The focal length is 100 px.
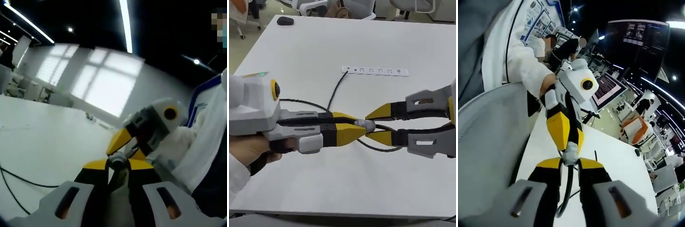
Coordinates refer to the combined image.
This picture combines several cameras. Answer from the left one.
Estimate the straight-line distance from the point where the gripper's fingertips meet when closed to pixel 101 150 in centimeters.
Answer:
66.6

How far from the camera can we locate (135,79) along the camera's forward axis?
2.44 metres

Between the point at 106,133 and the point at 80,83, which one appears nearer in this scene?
the point at 106,133

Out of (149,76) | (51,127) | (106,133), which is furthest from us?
(149,76)

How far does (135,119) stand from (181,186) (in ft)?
0.68

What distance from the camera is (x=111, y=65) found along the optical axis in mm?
2553

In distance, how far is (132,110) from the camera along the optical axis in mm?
2444

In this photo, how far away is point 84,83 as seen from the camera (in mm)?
2662

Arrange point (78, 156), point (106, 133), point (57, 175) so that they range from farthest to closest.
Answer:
point (106, 133), point (78, 156), point (57, 175)

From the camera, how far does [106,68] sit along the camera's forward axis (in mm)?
2572

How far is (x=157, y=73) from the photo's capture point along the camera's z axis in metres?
2.35

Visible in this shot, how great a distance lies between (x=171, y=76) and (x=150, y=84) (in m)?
0.69

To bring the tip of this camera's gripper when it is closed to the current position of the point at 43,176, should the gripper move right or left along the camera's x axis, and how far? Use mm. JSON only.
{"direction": "left", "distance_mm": 265}

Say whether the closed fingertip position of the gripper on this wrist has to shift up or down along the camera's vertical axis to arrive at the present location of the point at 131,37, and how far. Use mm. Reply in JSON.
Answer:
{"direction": "up", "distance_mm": 1661}

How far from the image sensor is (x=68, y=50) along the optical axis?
2808mm

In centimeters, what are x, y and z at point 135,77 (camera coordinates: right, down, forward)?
(55.4, -94.3, 244.8)

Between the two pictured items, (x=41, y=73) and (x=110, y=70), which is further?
(x=41, y=73)

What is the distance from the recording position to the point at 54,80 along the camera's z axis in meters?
2.85

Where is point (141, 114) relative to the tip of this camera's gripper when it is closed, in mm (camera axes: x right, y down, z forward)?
(47, -56, 79)

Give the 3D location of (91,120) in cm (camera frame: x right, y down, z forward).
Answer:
(-37.4, 11.3, 164.1)

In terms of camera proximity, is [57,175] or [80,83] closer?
[57,175]

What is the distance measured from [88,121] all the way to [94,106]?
120.1cm

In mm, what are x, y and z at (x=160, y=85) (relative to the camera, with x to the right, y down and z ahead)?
(1203, -735, 2334)

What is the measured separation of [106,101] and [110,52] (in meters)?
1.50

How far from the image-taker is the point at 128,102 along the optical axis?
8.082 ft

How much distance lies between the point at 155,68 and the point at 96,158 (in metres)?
2.65

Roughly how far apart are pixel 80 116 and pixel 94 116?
42.58 inches
